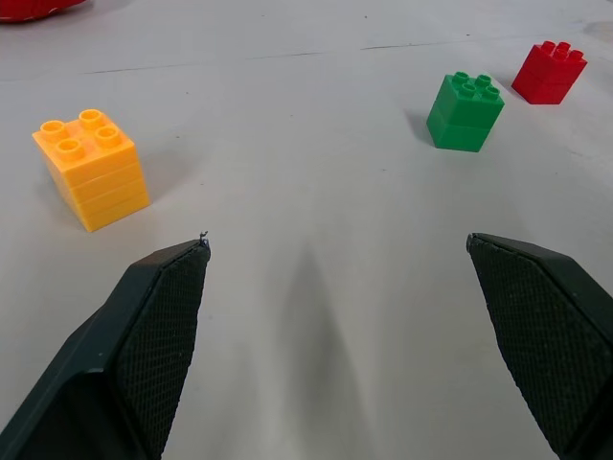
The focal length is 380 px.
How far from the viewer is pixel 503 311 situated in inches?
3.35

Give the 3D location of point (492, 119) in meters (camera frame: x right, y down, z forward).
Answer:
(0.117, -0.070, 0.237)

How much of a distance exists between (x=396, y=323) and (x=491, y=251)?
79 mm

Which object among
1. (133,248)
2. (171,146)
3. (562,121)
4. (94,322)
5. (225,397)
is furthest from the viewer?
(562,121)

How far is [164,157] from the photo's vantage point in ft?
0.715

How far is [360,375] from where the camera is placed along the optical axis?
5.65 inches

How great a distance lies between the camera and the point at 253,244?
0.593ft

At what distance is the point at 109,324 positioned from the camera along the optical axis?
0.201ft

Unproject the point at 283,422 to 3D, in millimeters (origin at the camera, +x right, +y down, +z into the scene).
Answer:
(-8, 66, 129)

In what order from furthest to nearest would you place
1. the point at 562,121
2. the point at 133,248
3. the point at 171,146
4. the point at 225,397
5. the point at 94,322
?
the point at 562,121 > the point at 171,146 > the point at 133,248 > the point at 225,397 > the point at 94,322

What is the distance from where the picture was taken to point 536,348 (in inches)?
2.85

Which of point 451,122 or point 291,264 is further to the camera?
point 451,122

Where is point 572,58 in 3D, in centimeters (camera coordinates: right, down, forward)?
(20.7, -13.4, 29.1)

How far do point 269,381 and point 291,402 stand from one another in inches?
0.42

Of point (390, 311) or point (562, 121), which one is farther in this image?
point (562, 121)

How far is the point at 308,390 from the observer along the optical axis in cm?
13.8

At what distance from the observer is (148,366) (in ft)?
0.211

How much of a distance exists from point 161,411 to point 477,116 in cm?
23.8

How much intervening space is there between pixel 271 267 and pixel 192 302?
8.7 centimetres

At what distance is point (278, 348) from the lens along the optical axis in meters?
0.147

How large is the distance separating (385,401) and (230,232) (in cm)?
10.2

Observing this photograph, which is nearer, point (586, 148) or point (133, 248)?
point (133, 248)

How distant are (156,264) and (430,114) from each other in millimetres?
240
